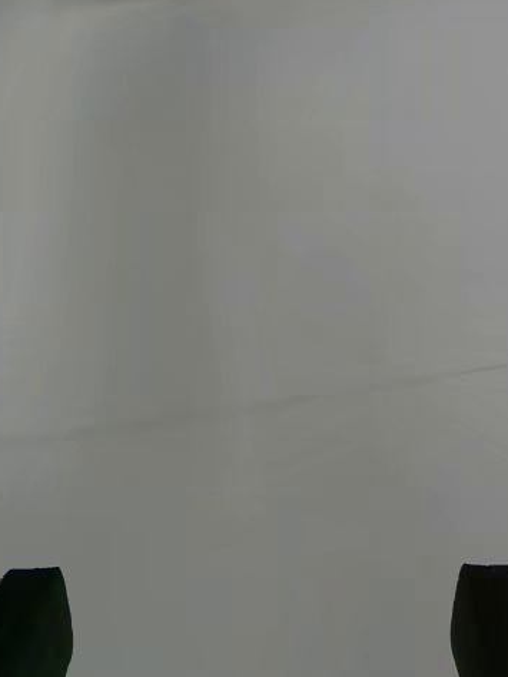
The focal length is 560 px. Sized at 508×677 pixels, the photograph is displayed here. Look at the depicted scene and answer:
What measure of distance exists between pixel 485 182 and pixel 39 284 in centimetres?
32.2

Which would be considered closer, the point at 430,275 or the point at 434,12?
the point at 430,275

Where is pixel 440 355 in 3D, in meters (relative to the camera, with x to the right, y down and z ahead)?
(0.109, 0.010, 0.332)

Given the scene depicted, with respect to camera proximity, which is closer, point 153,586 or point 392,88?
point 153,586

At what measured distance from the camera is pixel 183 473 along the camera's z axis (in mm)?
328

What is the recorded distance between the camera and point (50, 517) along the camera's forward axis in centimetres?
33.0

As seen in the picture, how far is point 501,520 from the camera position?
0.291 metres

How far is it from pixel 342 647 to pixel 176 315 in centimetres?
21.1

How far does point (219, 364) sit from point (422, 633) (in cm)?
17.9

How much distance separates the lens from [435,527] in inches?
11.58

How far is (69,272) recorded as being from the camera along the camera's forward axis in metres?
0.404

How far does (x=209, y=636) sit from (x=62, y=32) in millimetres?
542

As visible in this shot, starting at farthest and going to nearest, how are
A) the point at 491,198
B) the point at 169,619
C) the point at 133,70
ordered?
the point at 133,70
the point at 491,198
the point at 169,619

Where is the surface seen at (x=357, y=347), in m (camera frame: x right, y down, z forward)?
(0.062, 0.005, 0.343)

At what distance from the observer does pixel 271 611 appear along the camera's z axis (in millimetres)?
291

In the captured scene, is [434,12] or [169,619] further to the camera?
[434,12]

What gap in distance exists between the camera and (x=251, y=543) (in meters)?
0.306

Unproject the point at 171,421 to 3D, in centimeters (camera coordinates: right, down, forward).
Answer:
(-5.0, 5.0, 34.3)

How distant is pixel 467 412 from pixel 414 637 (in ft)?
0.383

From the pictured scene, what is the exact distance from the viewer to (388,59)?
443mm

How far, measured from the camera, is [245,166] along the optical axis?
419mm

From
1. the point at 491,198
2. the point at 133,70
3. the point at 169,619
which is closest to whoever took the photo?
the point at 169,619

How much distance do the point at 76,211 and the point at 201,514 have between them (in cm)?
25.0
